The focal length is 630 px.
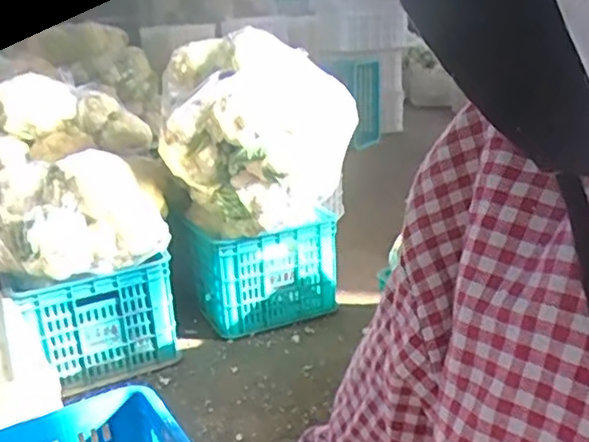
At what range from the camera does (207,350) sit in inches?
58.87

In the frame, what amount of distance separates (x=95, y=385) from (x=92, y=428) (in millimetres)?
512

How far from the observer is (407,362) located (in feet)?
0.757

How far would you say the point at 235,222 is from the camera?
1432 millimetres

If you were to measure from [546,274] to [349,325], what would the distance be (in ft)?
4.878

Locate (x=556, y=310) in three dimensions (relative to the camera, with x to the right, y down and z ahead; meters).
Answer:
(0.070, 0.024, 0.168)

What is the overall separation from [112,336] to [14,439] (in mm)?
521

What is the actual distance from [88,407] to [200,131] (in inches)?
25.36

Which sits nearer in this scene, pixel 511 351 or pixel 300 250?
pixel 511 351

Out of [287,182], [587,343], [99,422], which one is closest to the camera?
[587,343]

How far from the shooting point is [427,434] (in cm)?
24.8

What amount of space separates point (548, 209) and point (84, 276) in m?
1.190

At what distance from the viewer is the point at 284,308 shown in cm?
160.2

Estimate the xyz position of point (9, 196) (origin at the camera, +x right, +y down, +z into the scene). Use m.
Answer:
(-0.545, -0.047, 1.206)

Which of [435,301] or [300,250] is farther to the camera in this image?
[300,250]

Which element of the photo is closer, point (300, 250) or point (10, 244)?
point (10, 244)

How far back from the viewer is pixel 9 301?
121.3cm

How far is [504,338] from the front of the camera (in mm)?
182

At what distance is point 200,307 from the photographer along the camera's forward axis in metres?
1.538

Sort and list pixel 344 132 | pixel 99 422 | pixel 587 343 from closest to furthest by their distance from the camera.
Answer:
pixel 587 343
pixel 99 422
pixel 344 132

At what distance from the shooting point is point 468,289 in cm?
19.5

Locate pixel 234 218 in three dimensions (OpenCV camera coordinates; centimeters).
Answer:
(-13.4, -0.6, 140.2)

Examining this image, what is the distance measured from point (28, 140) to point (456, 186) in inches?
52.65
